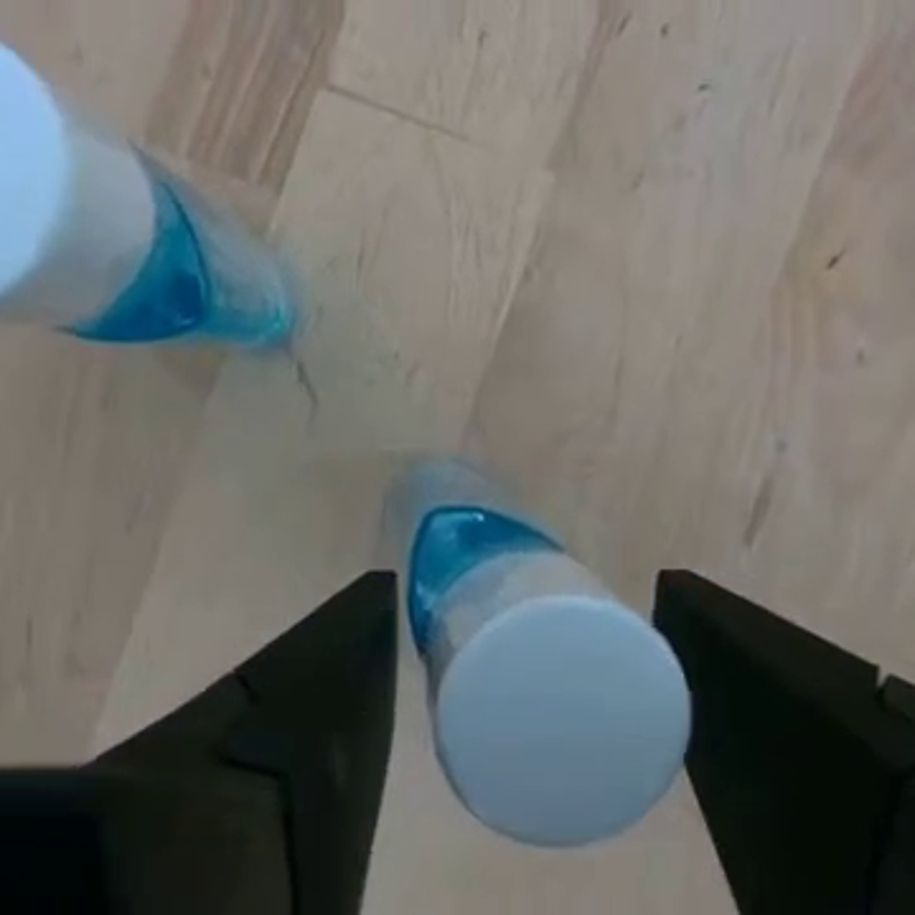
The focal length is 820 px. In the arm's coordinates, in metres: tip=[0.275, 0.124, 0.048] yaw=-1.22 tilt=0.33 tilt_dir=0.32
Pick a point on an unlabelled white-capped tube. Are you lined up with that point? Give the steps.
Unlabelled white-capped tube: at (550, 700)
Going straight down, the gripper lands at: (525, 599)
Gap right in the image ≈ -0.003 m
Gap up in the image ≈ 0.001 m
Image right, in the arm's axes = (cos(yaw), sin(yaw)) = (cos(-1.22), sin(-1.22)) = (0.344, -0.939)
Image up, in the arm's axes = (-sin(yaw), cos(yaw)) = (0.939, 0.344)
Move = gap right * image right + gap up * image up = -0.003 * (0.344, -0.939) + 0.001 * (0.939, 0.344) = (0.000, 0.003) m
Goal = tip + move = (0.275, 0.124) + (0.000, 0.003) = (0.275, 0.127) m
Distance to move = sqrt(0.000^2 + 0.003^2) = 0.003 m
Lined up (within 0.02 m)? 0.003 < 0.02, so yes
